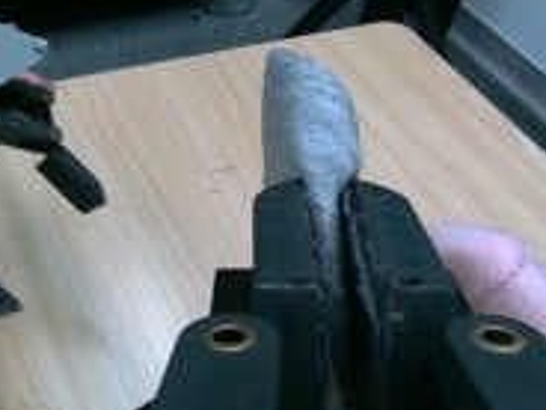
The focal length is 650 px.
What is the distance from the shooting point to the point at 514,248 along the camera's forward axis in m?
0.209

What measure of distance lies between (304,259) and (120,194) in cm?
41.0

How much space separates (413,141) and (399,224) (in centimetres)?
48.6

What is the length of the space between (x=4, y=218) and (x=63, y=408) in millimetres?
151

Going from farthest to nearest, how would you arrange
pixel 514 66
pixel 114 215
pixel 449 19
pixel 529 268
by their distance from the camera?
1. pixel 514 66
2. pixel 449 19
3. pixel 114 215
4. pixel 529 268

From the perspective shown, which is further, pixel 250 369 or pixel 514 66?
pixel 514 66

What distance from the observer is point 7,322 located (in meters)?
0.393

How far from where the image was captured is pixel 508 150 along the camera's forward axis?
0.574m

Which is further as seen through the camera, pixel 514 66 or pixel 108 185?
pixel 514 66

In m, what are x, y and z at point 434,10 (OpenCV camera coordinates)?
(0.378, -0.455, 1.499)

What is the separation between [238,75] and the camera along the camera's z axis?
1.951ft

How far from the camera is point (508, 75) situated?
172.5 cm

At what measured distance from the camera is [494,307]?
0.669 feet

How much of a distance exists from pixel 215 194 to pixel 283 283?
1.360ft

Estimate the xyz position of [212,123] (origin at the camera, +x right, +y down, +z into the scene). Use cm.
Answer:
(-5.1, -6.9, 54.6)

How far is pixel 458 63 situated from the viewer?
1772 mm

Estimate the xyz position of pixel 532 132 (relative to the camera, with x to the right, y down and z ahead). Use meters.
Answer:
(0.644, -0.181, 1.596)

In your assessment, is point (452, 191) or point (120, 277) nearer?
point (120, 277)

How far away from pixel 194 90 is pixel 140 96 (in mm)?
48

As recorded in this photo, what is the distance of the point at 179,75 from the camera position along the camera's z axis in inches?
23.01

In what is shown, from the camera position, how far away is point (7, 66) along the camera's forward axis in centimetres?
28.6

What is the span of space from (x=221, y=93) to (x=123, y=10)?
122.1cm

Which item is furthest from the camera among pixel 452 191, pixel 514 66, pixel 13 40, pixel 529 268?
pixel 514 66
